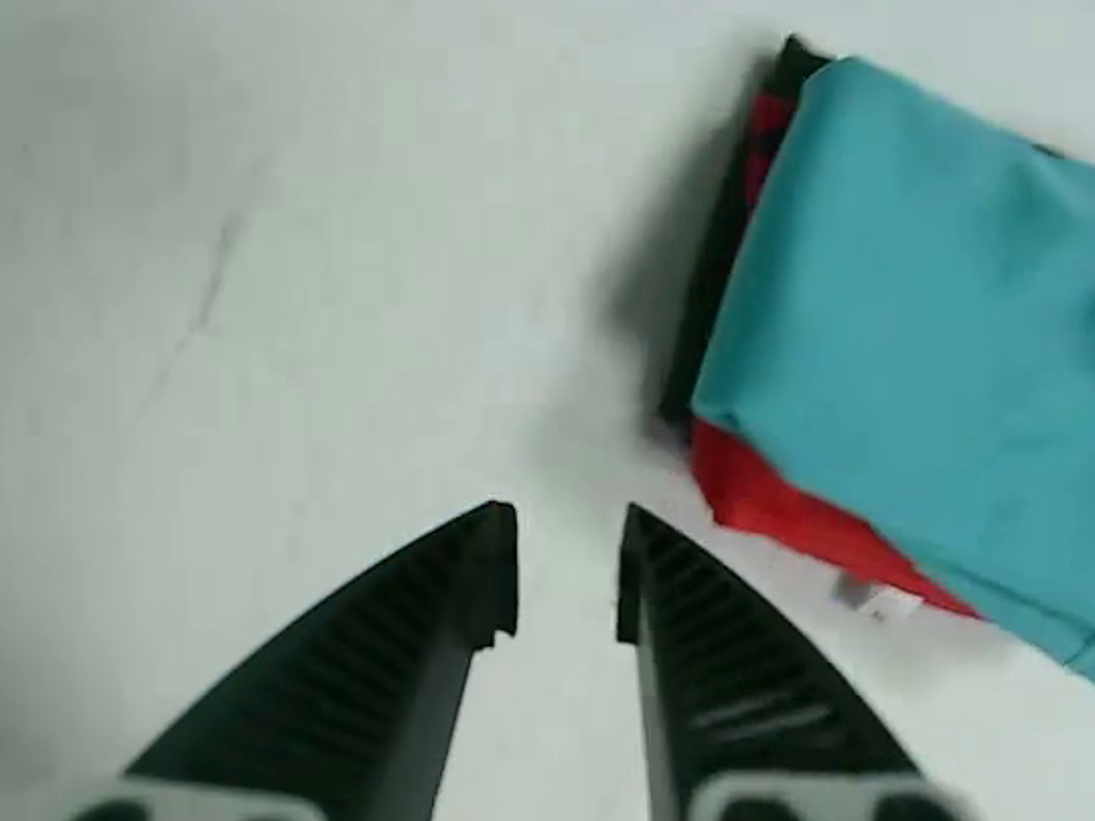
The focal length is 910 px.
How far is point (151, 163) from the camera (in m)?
0.285
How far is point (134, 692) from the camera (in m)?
0.279
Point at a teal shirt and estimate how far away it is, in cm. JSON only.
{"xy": [950, 345], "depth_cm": 26.1}
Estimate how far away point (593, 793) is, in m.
0.298
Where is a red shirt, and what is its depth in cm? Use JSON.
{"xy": [789, 497], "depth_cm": 26.7}
